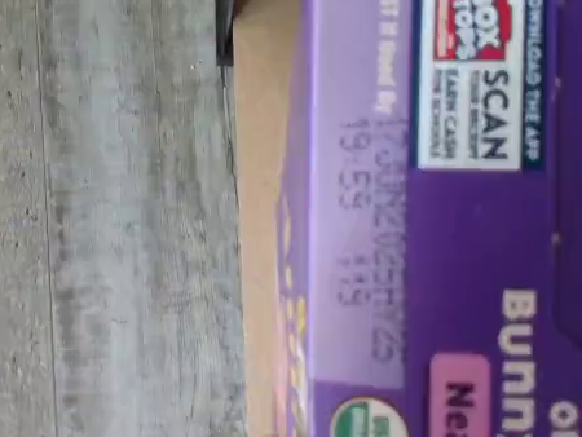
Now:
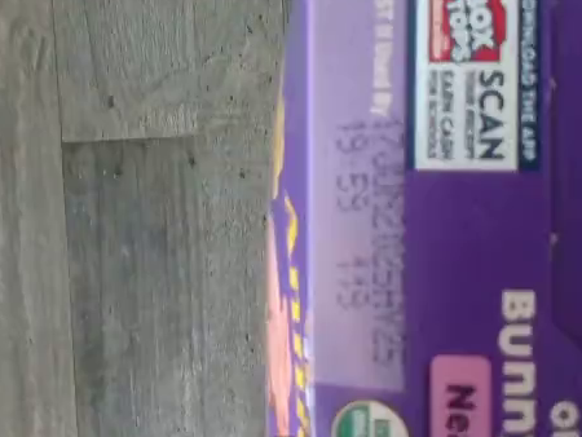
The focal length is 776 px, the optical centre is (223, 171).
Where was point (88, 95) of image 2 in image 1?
out of view
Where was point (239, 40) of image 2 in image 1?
out of view
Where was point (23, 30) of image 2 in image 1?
out of view
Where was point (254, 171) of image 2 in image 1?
[0, 296]
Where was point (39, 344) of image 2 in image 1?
out of view
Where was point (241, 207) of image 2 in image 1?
out of view
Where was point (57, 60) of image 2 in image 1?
out of view
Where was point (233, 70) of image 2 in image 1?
out of view
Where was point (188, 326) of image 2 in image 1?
out of view
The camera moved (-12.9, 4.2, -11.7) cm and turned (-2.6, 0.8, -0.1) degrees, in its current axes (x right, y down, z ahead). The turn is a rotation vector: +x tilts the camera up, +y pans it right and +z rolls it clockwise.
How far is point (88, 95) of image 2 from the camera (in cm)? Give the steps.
Match in image 1: out of view, so can't triangulate
Estimated depth ≈ 48.2 cm
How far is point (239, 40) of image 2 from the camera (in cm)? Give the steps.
Match in image 1: out of view, so can't triangulate
Estimated depth ≈ 48.3 cm
